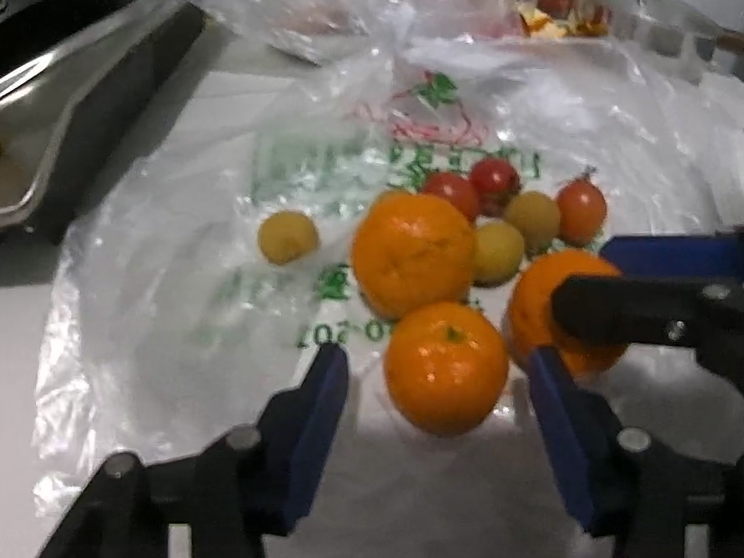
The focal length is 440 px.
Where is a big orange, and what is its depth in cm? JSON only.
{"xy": [444, 363], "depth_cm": 11.9}
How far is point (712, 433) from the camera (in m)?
0.13
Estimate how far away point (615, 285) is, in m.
0.11
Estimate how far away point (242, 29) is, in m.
0.29
